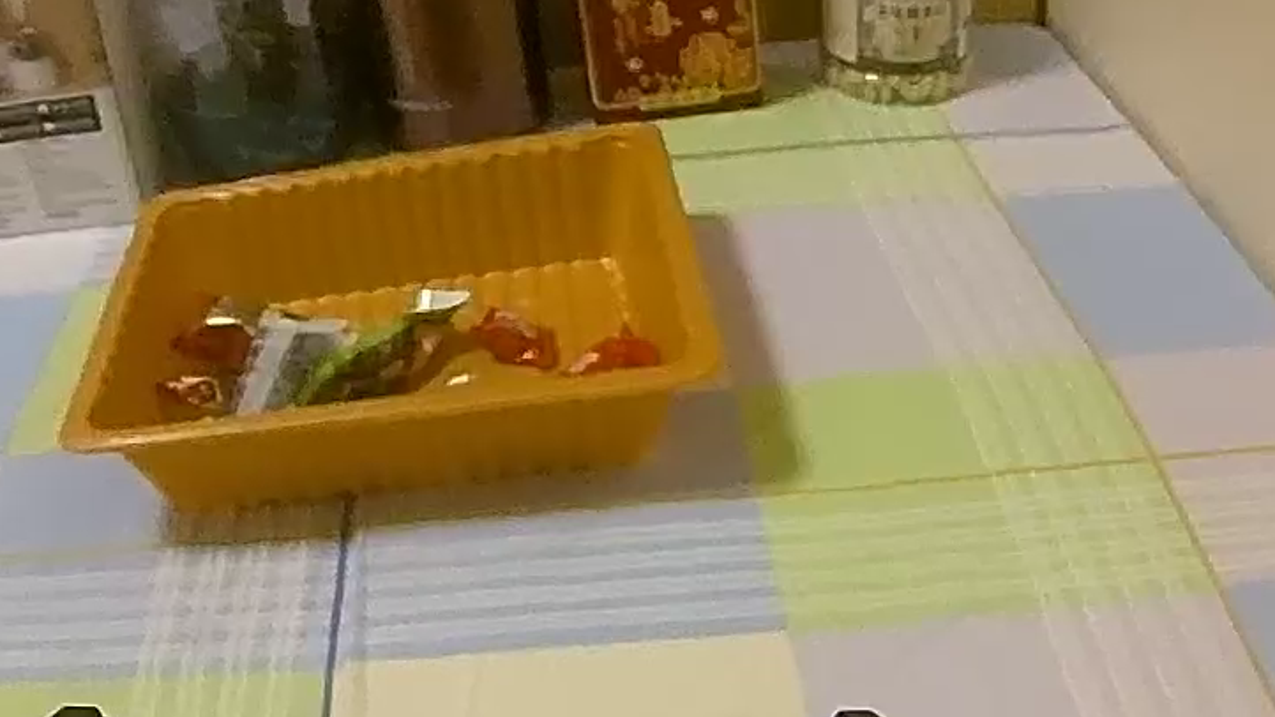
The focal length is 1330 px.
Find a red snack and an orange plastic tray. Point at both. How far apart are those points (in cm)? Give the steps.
Red snack: at (493, 334), depth ≈ 62.1 cm
Orange plastic tray: at (573, 232), depth ≈ 67.6 cm
Gap in the image plane ≈ 7.0 cm
Depth gap = 67.6 - 62.1 = 5.5 cm
Total distance = sqrt(gap in the image plane^2 + depth gap^2) = sqrt(7.0^2 + 5.5^2) = 8.9 cm
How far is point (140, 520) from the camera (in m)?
0.579
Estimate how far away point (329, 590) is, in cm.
53.1
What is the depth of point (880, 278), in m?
0.640
